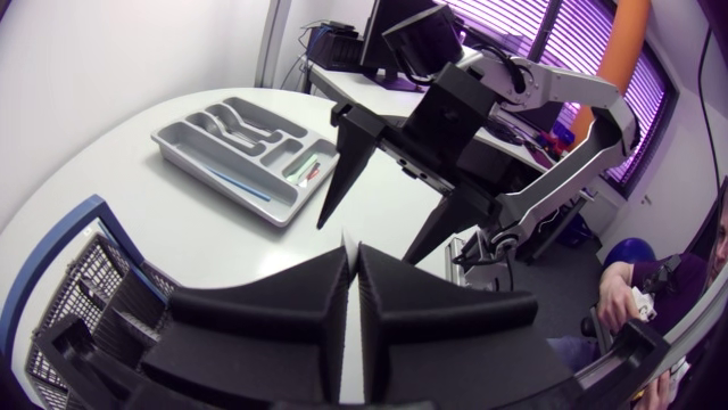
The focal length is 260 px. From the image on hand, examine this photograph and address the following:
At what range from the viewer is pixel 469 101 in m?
0.148

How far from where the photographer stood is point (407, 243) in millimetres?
475

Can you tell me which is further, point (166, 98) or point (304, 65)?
point (304, 65)

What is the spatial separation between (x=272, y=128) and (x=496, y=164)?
6.734 ft

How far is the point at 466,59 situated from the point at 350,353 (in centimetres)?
36.4

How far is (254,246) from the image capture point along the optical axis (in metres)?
0.373

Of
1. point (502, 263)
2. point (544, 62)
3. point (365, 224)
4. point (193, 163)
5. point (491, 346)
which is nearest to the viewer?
point (491, 346)

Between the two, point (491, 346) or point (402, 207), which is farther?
point (402, 207)

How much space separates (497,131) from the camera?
51.83 inches

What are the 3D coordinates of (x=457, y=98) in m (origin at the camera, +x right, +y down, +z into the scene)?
(0.067, -0.056, 0.150)

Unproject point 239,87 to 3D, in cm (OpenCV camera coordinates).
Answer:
(-54.2, -46.9, 108.1)

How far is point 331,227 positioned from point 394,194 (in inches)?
7.57

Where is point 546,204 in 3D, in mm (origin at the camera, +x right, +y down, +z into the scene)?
(305, 30, 324)

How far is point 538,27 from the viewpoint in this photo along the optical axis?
5.231ft

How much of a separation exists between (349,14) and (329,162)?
180.7cm

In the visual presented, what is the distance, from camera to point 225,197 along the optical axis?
0.428 m

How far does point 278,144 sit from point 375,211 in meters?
0.247

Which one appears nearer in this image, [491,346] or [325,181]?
[491,346]

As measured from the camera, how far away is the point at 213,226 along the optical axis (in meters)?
0.374

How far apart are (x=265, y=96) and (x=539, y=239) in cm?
200.3

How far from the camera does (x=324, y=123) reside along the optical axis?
751mm

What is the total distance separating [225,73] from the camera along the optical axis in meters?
0.930

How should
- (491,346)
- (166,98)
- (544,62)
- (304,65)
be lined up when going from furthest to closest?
(544,62) → (304,65) → (166,98) → (491,346)
